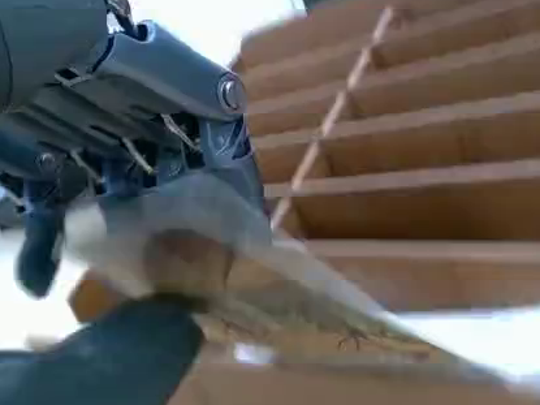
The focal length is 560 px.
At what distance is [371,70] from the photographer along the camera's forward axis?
0.226 metres

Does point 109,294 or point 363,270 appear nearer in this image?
point 363,270

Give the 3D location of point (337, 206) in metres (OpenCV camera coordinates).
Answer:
(0.021, 0.002, 0.182)

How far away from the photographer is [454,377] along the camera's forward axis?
11.1cm

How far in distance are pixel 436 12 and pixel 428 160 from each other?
0.079 meters

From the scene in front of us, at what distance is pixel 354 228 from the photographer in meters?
0.182

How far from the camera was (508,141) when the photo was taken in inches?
6.56

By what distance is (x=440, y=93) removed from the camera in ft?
0.643

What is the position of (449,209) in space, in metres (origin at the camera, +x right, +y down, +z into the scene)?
(0.048, 0.002, 0.159)

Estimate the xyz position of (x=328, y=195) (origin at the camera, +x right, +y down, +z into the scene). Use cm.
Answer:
(1.8, -0.2, 18.3)

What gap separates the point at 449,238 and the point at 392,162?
0.038 metres

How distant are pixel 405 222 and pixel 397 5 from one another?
112mm

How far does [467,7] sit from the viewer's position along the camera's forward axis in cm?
22.5

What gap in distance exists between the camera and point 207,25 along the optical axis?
49.4cm

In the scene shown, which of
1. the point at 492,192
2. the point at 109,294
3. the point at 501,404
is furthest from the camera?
the point at 109,294

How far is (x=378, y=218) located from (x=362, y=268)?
0.024 metres

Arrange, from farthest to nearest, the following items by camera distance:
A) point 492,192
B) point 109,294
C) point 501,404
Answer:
point 109,294, point 492,192, point 501,404

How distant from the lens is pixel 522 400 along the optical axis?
105 millimetres

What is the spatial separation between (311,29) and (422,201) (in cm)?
13.6

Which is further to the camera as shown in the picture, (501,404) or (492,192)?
(492,192)

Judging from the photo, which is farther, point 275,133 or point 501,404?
point 275,133

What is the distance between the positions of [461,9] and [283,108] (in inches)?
2.98

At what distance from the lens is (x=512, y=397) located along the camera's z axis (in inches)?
4.19
